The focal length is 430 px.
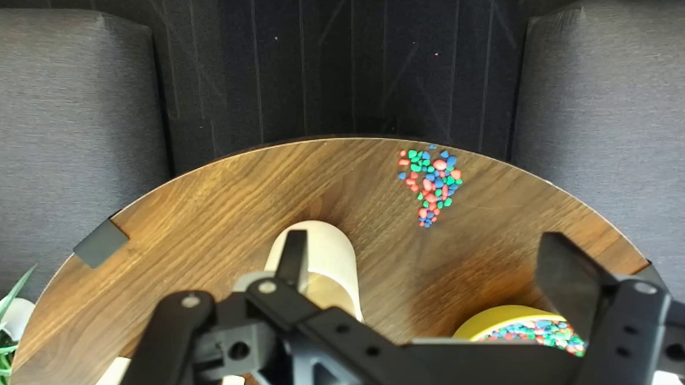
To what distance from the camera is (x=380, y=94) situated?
1.347 m

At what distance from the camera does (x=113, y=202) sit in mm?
1066

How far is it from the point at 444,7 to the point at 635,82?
0.558 metres

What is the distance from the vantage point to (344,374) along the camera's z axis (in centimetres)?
8.0

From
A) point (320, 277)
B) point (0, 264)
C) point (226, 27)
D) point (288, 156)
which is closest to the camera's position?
point (320, 277)

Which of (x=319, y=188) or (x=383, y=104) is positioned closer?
(x=319, y=188)

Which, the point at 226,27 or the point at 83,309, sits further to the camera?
the point at 226,27

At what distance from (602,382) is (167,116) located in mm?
1463

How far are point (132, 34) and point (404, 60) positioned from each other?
760mm

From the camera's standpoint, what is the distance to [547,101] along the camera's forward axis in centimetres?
105.1

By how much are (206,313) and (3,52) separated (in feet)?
3.798

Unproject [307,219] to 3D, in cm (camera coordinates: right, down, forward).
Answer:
(-3.2, 2.5, 39.2)

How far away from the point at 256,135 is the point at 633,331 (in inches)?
53.64

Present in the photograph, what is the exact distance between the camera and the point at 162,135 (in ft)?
4.145

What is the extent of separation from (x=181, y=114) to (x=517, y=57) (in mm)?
1063

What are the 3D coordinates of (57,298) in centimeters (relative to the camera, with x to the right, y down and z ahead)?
(-27.8, 10.4, 41.4)

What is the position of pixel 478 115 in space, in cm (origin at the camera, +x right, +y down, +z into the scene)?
(43.1, -24.4, 136.0)

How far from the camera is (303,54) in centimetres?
131.6

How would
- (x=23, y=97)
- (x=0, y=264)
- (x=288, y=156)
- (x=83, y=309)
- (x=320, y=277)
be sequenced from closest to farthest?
(x=320, y=277) < (x=288, y=156) < (x=83, y=309) < (x=23, y=97) < (x=0, y=264)

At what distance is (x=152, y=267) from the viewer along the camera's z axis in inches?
15.94

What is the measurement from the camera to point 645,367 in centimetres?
8.0

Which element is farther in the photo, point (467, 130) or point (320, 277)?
point (467, 130)

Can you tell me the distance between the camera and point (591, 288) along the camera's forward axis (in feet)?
0.413
